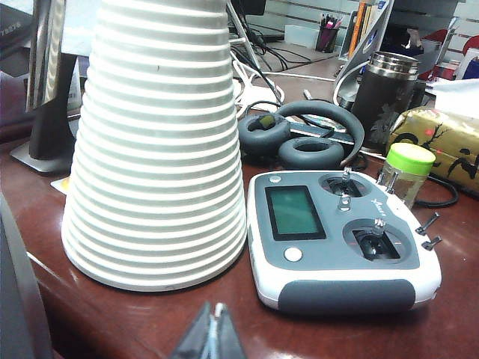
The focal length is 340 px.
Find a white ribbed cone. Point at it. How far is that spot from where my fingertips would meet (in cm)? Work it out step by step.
Where the fingertips would meet: at (212, 316), depth ≈ 9.5 cm
White ribbed cone: at (158, 143), depth ≈ 23.3 cm
Ahead = object depth - fingertip depth = 23.3 - 9.5 = 13.8 cm
Right of the fingertips ≈ -5.1 cm
Down from the fingertips ≈ -6.3 cm
Distance = √(ahead² + right² + down²) = √(13.8² + (-5.1)² + (-6.3)²) = 16.0 cm
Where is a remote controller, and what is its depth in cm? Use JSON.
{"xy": [337, 239], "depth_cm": 28.0}
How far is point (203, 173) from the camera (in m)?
0.256
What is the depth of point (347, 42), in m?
1.409
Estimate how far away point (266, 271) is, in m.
0.257
